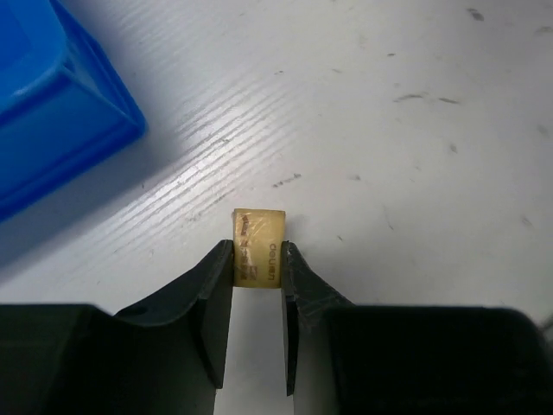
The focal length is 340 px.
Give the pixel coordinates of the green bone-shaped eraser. I don't see the green bone-shaped eraser anywhere in the frame.
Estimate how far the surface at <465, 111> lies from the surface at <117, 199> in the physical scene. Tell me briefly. 0.192 m
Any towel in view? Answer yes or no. No
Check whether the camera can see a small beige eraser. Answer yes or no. Yes
